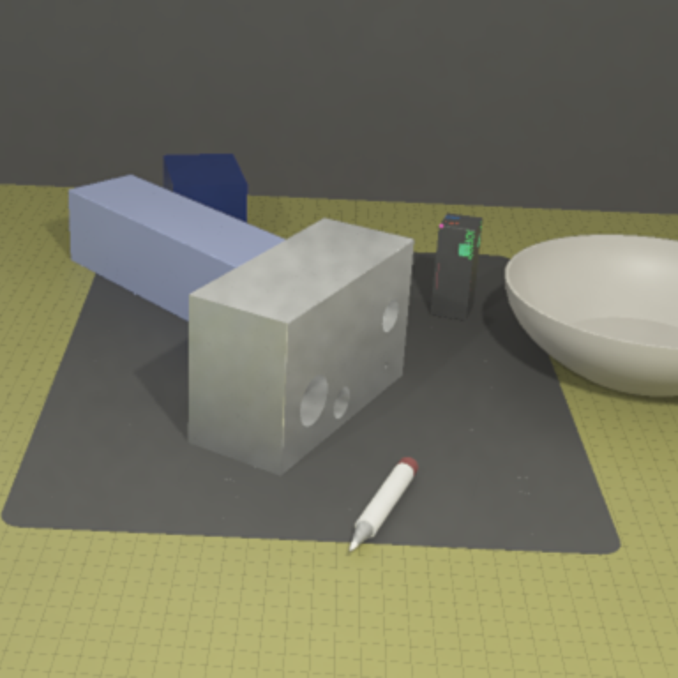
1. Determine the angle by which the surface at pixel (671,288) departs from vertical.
42 deg
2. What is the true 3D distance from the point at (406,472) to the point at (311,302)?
11.0cm
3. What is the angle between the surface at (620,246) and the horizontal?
77 deg
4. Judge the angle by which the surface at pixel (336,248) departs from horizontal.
0 deg
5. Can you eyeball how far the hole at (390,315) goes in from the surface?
0.7cm
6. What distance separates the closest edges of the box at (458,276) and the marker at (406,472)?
22.2cm
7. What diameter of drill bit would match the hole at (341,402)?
2.0cm
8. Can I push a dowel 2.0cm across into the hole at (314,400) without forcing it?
yes
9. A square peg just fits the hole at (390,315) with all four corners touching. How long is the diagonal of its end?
2.1cm
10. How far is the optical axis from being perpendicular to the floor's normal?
26 deg
